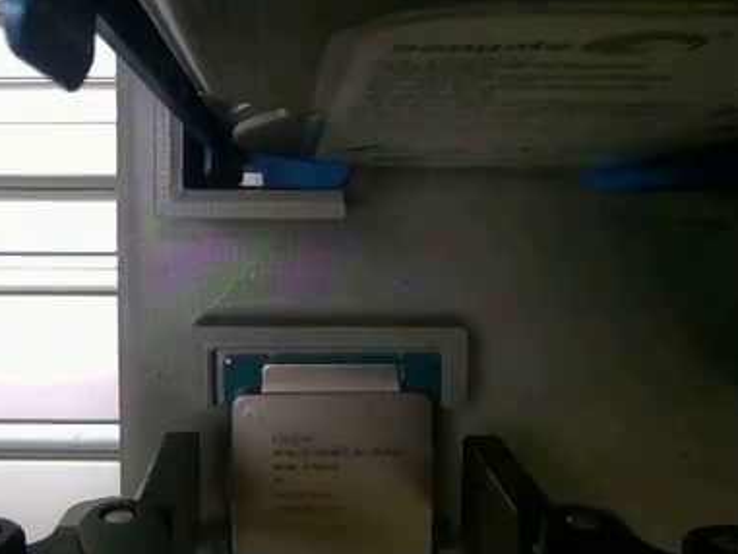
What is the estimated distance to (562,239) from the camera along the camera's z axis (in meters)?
0.173

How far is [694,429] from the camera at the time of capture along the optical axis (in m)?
0.181

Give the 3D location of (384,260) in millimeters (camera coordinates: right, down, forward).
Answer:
(3, -4, 169)

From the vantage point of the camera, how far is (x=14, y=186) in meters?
0.166

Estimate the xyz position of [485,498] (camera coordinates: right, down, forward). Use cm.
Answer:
(1.9, 3.7, 13.4)

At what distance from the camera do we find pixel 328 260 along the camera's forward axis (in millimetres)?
168

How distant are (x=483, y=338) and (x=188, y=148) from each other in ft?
0.262

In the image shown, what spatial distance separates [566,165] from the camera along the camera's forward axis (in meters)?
0.160

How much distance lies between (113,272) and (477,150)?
0.291 feet

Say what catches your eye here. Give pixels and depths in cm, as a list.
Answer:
- cpu (334, 477): 16.0 cm

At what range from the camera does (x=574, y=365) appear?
0.177 meters

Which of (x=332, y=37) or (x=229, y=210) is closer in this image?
(x=332, y=37)

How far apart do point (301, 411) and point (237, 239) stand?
39mm

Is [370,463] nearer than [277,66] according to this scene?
No

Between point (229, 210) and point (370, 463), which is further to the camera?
point (370, 463)

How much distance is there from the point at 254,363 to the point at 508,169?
0.226ft

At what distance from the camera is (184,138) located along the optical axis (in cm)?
12.7

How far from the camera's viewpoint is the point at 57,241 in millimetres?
168
